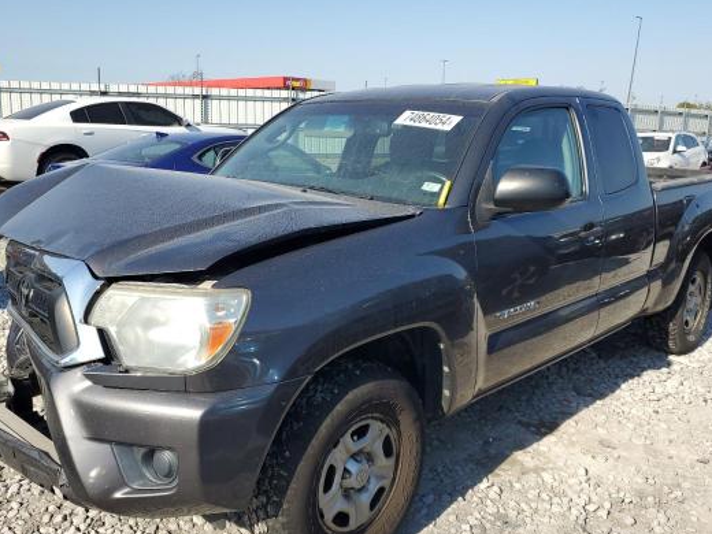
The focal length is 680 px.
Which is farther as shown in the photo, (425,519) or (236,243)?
(425,519)

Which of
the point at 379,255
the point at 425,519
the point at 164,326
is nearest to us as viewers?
the point at 164,326

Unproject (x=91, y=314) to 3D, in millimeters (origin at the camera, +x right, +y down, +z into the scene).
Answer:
(-818, 146, 2086)

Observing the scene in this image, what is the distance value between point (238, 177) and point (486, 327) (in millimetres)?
1504

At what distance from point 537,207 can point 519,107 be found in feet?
2.21

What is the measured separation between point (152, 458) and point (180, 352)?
357 millimetres

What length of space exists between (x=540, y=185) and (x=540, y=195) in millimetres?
39

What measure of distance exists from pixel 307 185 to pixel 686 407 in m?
2.83

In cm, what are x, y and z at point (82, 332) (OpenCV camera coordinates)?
(-84, 20, 209)

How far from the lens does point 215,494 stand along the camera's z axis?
2053 millimetres

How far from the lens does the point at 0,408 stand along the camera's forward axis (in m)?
2.53

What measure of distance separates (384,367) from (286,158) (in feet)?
4.79

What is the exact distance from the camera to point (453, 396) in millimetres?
2789

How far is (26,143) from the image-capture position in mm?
10652

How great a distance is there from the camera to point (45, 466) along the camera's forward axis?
216 centimetres

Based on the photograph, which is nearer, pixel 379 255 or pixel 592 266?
pixel 379 255

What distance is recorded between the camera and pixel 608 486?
10.8ft

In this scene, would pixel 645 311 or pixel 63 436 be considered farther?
pixel 645 311

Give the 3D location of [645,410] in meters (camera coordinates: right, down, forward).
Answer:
(1.78, 0.88, 4.19)

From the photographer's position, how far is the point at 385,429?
8.40 ft

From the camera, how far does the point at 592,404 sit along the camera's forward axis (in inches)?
167

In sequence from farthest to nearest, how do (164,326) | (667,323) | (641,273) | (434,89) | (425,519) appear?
(667,323) > (641,273) > (434,89) > (425,519) > (164,326)

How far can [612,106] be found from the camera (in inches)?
169
